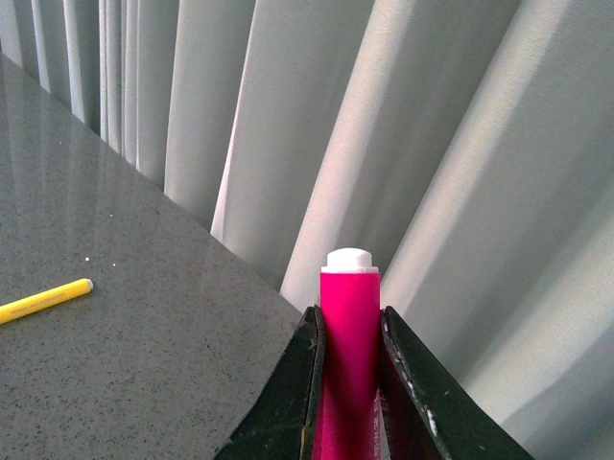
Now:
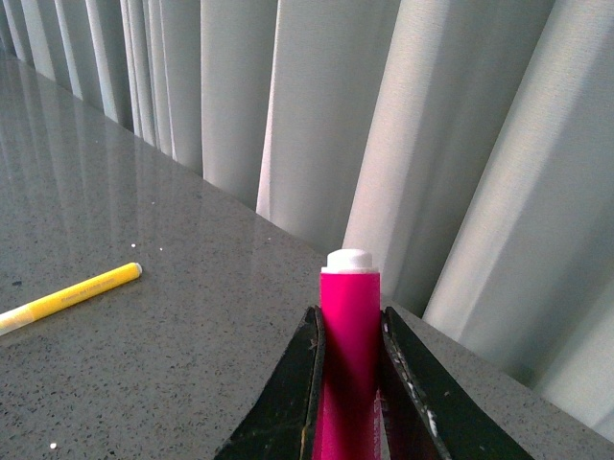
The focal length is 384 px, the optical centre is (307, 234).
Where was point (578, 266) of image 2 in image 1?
[472, 320]
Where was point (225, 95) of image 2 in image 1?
[191, 123]
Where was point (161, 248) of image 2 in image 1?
[114, 264]
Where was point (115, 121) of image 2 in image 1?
[82, 121]
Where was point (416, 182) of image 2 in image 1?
[349, 232]
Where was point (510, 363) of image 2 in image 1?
hidden
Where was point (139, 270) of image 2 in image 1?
[90, 286]
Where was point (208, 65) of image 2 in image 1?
[177, 94]
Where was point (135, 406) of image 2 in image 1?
[73, 419]
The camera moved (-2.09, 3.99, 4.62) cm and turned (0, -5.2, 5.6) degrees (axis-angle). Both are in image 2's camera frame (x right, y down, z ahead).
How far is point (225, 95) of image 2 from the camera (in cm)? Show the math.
Same point in image 1: (191, 123)
Lens distortion: small
Without the rotation = (191, 123) rotated by (0, 5.2, -5.6) degrees = (218, 136)
Disparity in y = 136 - 95 = 41 px
Pixels from centre = 136 - 234 = -98 px
Depth = (focal length * move down - pixels from centre * move ahead) / disparity = (384 * 3.99 - (-98) * 4.62) / 41 = (1532.16 - (-452.76)) / 41 = 1984.92 / 41 = 48.4 cm
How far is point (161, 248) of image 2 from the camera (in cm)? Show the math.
Same point in image 1: (114, 264)
Lens distortion: small
Without the rotation = (114, 264) rotated by (0, 5.2, -5.6) degrees = (159, 279)
Disparity in y = 279 - 248 = 31 px
Pixels from centre = 279 - 234 = 45 px
Depth = (focal length * move down - pixels from centre * move ahead) / disparity = (384 * 3.99 - 45 * 4.62) / 31 = (1532.16 - 207.9) / 31 = 1324.26 / 31 = 42.7 cm
